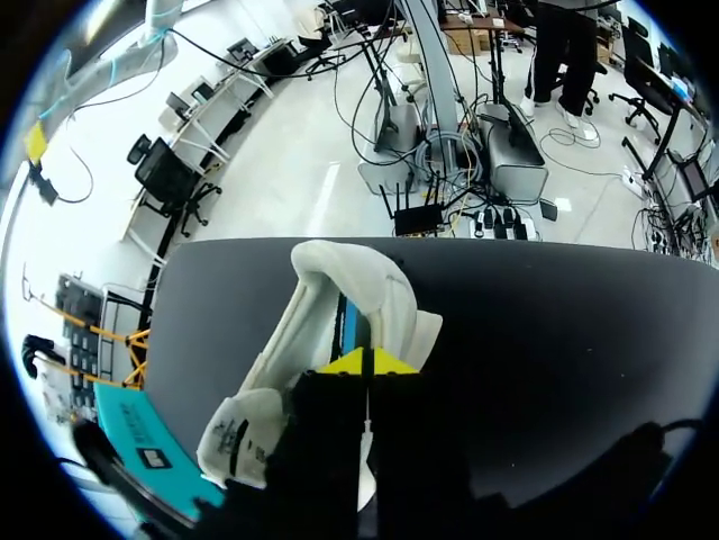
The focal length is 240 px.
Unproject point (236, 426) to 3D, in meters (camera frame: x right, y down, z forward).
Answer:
(-0.064, 0.080, 0.084)

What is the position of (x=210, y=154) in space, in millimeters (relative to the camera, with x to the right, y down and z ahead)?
(-2254, -1609, 2645)

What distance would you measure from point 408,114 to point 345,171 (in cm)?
62.2

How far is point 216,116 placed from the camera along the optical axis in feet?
8.23

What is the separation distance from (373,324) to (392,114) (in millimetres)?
1153

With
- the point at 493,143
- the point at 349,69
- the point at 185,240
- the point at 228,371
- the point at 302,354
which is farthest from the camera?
the point at 349,69

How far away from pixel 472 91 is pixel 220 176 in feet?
9.09

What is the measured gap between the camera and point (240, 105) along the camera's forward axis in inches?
111.73

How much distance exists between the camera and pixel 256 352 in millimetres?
242

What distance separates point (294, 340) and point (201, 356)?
10.35 inches

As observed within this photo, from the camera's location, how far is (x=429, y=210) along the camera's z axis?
941mm

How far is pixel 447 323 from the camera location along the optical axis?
0.18 m

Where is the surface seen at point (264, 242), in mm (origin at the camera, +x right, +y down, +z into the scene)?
(-138, -31, 304)

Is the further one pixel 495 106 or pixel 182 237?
pixel 182 237

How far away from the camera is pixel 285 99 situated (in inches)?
102.59

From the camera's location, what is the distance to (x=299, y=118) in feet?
6.97

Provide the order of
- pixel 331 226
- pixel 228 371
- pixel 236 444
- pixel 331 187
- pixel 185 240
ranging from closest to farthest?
pixel 236 444, pixel 228 371, pixel 331 226, pixel 331 187, pixel 185 240

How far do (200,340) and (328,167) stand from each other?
4.961ft

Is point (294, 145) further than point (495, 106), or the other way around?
point (294, 145)

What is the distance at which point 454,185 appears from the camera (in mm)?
907

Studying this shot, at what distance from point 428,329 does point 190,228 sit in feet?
9.35

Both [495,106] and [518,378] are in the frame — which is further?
[495,106]

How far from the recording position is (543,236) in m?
0.75
